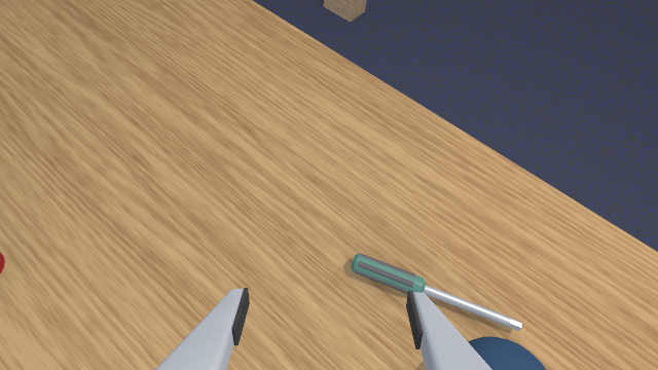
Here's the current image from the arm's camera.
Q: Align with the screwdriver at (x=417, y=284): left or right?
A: Right.
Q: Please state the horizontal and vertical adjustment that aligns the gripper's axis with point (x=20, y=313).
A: Left: 239 millimetres / down: 117 millimetres.
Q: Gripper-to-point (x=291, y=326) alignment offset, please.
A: Left: 31 millimetres / down: 133 millimetres.
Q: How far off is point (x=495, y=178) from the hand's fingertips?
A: 304 millimetres.
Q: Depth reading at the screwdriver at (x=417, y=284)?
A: 306 millimetres.
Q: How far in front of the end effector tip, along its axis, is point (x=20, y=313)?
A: 100 millimetres.
